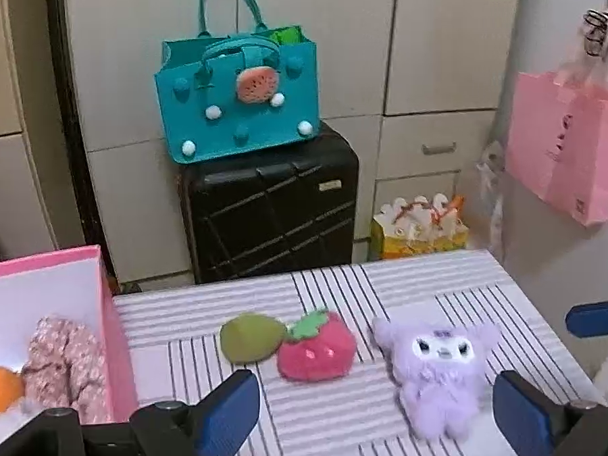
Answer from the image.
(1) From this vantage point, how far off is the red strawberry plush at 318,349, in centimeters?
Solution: 36.5 centimeters
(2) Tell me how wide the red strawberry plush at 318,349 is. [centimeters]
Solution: 5.6 centimeters
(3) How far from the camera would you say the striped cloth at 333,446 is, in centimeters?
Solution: 33.6 centimeters
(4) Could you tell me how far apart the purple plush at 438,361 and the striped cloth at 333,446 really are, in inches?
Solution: 3.9 inches
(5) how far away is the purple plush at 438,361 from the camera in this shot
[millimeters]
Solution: 365 millimeters
